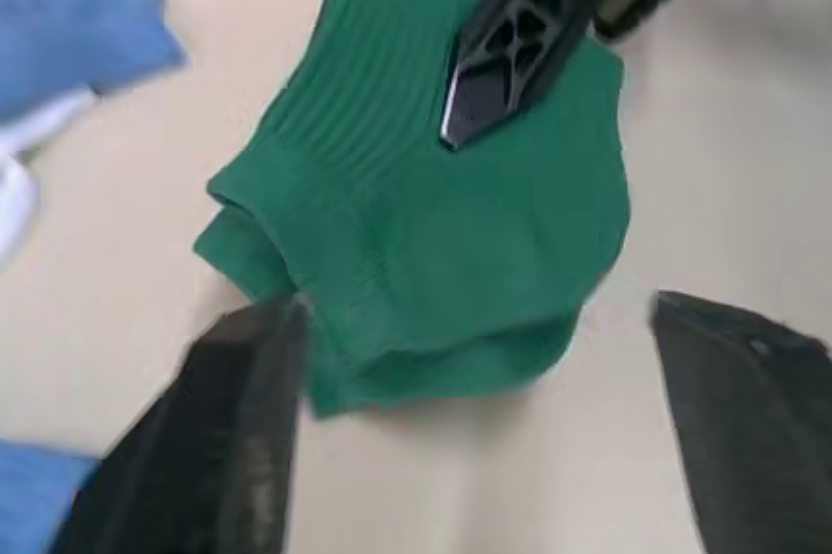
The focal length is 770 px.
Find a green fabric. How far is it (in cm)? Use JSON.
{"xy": [446, 267], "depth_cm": 18.4}
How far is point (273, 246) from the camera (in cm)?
20.1
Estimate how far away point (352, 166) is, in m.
0.191
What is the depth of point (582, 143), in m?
0.199
